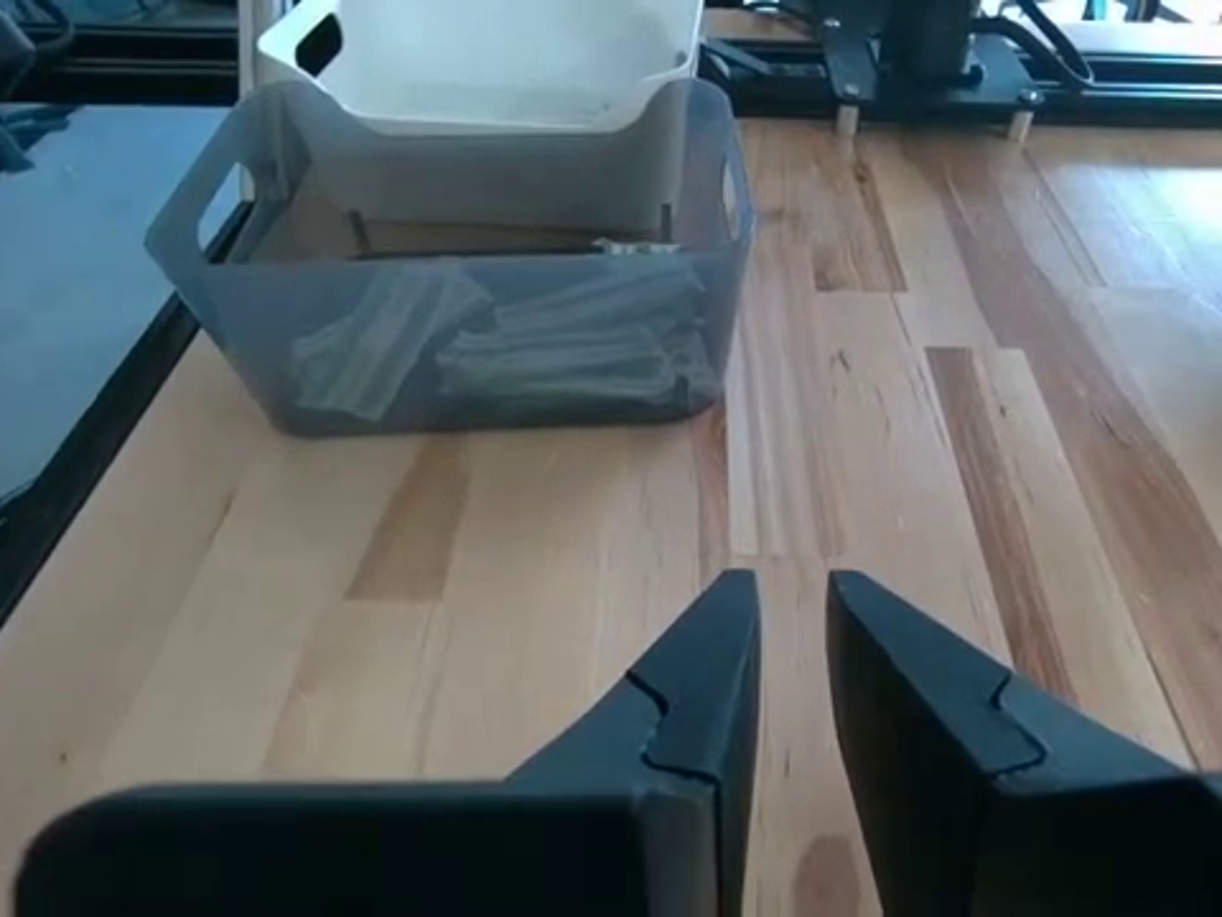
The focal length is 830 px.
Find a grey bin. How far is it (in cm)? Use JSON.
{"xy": [467, 281], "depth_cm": 27.0}
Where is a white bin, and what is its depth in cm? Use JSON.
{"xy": [439, 67], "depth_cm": 46.7}
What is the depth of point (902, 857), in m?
0.077
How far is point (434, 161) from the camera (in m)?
0.368
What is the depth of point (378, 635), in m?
0.255
